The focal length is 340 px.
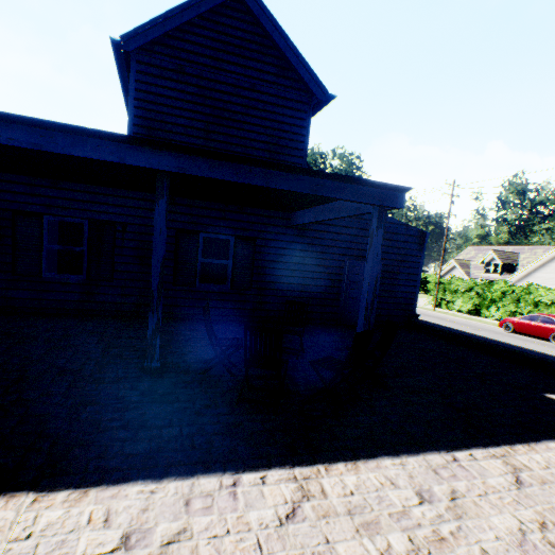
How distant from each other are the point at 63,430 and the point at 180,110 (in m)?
8.77

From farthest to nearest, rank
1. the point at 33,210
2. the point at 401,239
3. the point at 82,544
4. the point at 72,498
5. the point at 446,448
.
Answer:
the point at 401,239
the point at 33,210
the point at 446,448
the point at 72,498
the point at 82,544

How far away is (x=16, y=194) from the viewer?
27.6 feet

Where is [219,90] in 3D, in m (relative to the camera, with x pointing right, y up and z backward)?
(-1.68, 5.25, -9.89)

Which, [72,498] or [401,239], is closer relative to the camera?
[72,498]

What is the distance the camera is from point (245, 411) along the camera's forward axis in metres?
4.34

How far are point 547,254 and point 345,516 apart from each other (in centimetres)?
4239

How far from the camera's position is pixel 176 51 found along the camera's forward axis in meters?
9.45

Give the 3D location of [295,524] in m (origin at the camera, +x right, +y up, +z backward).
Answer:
(0.14, -1.91, -2.51)

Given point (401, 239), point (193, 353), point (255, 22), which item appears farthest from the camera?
point (401, 239)

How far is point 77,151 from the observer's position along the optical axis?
14.7 ft

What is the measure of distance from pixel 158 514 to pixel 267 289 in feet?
28.1

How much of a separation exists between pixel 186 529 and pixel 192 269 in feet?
26.7

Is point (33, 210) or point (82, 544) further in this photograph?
point (33, 210)

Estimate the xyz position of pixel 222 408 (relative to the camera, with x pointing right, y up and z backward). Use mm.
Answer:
(-735, -1732, -4357)

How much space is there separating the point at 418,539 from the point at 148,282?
8.78 metres

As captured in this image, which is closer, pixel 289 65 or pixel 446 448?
pixel 446 448

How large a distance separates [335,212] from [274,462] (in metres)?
6.14

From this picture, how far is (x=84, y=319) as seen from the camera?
8.43 m

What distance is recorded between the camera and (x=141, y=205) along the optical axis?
9.42m

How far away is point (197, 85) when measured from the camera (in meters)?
9.69

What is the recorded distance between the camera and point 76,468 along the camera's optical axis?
9.34 ft

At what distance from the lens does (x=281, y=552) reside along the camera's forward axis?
7.38 ft
